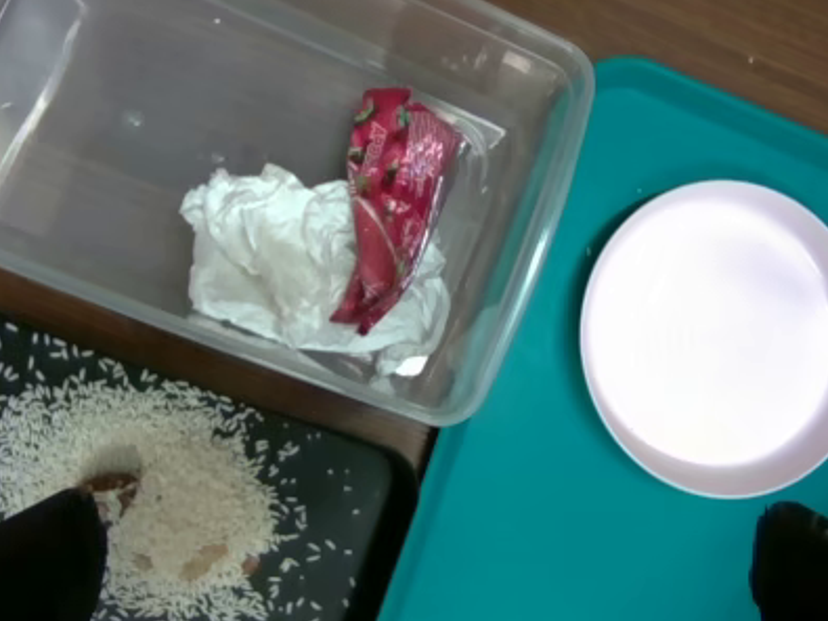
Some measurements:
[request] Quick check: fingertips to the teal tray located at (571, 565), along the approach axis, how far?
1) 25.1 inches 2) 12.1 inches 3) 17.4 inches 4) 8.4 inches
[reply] 4)
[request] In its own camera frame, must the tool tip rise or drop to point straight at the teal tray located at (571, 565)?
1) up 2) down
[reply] 2)
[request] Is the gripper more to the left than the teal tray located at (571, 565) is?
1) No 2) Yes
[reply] 2)
